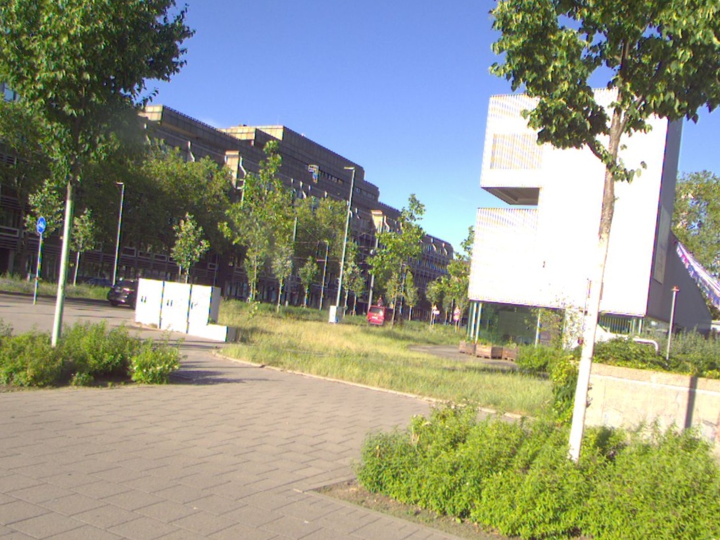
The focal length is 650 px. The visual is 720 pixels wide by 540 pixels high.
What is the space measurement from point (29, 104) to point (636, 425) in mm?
8860

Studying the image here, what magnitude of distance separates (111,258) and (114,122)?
75893 millimetres

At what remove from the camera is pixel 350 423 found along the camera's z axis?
7.43 metres

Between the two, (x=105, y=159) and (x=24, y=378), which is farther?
(x=105, y=159)

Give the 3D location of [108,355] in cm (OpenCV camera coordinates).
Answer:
(-326, 109, 869)

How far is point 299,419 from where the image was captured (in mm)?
7444

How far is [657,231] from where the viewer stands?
101 ft

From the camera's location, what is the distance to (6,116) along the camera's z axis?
55966 mm

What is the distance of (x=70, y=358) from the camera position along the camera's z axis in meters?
8.42

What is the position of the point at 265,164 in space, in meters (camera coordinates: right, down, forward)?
(-3.74, -4.06, 27.10)

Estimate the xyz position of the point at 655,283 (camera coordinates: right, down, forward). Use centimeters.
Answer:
(1503, 67, 3192)

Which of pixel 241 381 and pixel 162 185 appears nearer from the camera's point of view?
pixel 241 381

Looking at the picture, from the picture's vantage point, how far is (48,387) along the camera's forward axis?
788 cm

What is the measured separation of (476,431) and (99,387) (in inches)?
210

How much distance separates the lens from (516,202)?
3884cm

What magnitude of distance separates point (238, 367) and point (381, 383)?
8.95ft

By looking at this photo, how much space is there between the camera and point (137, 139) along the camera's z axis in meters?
9.46

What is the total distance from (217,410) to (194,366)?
3.94m

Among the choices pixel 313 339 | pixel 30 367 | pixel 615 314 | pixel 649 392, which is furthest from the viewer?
pixel 615 314

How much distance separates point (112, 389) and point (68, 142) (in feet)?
11.2

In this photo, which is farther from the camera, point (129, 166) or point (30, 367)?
point (129, 166)

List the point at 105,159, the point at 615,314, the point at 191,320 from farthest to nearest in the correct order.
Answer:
the point at 615,314 → the point at 191,320 → the point at 105,159

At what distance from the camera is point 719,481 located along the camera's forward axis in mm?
4166
